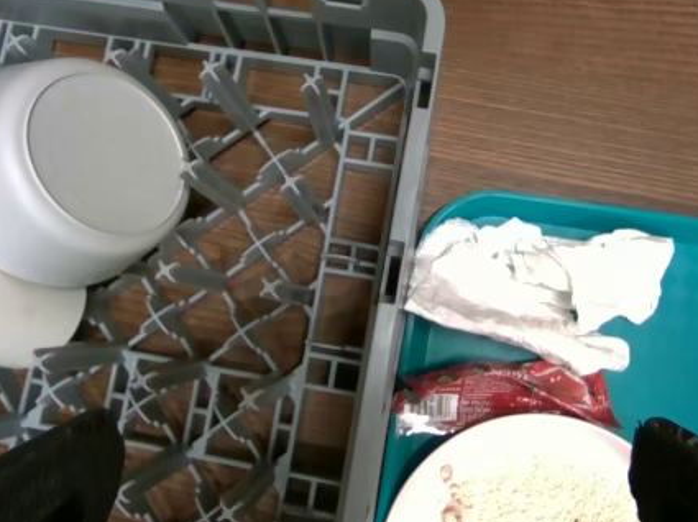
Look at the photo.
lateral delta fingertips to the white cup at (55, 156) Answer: left by 5.7 in
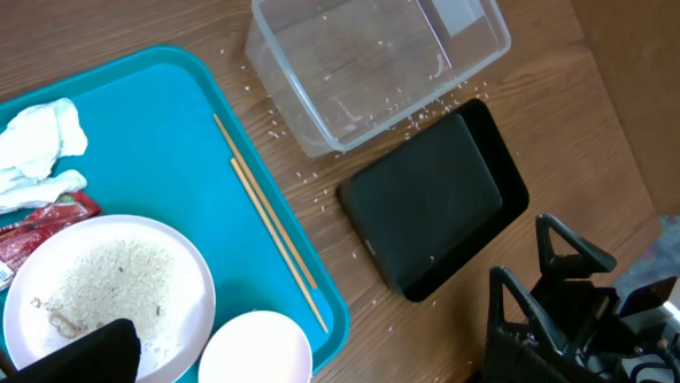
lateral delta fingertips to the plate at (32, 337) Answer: left by 10.3 in
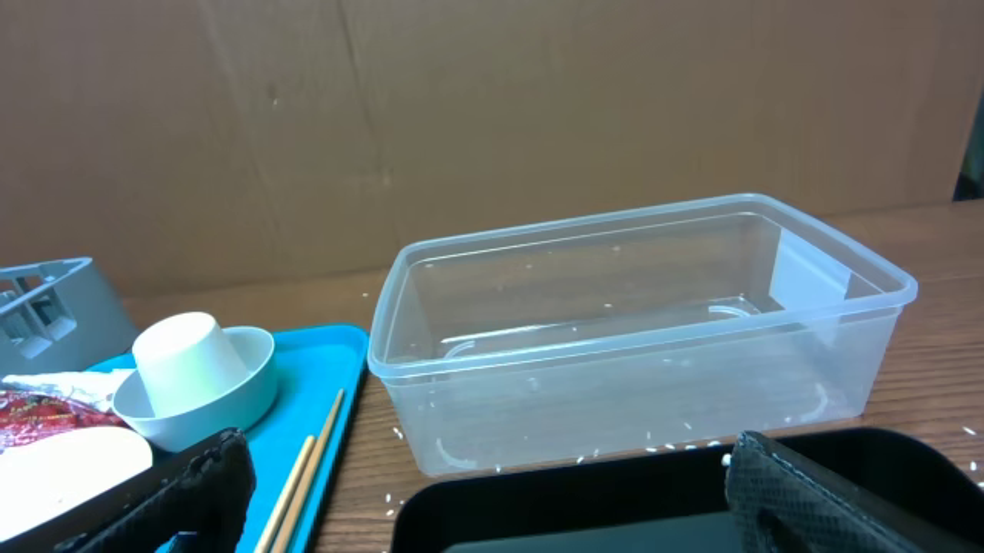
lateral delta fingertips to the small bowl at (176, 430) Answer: left by 8.8 in
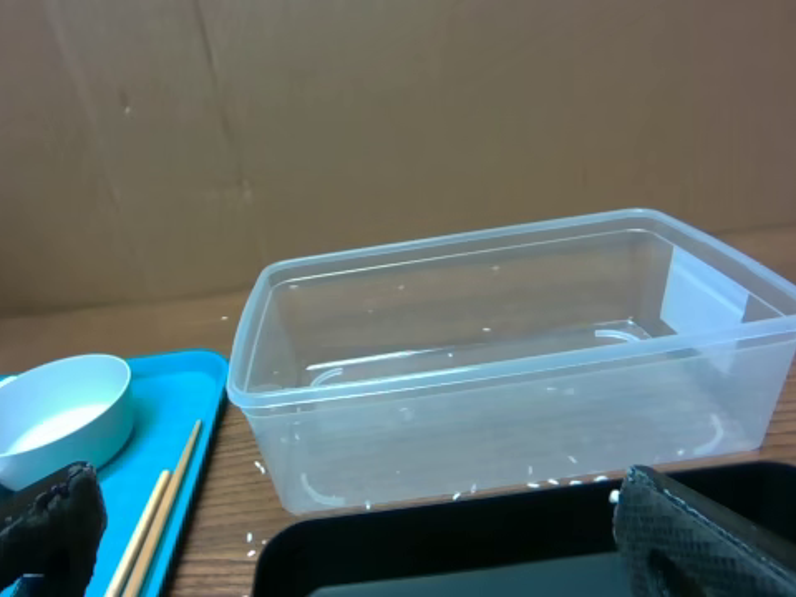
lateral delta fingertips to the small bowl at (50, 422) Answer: left by 10.2 in
